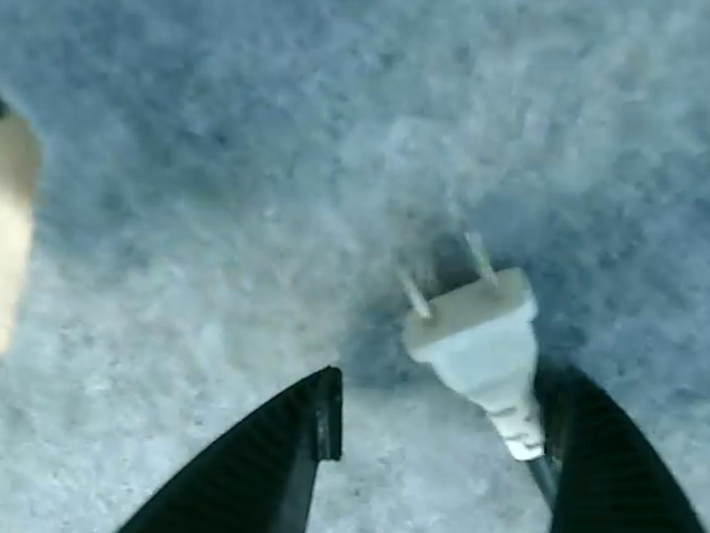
**Question:** How far away from the viewer does the white two-prong plug sit? (in cm) Just the number.
**Answer:** 11.0

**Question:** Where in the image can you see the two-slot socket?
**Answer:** Not visible.

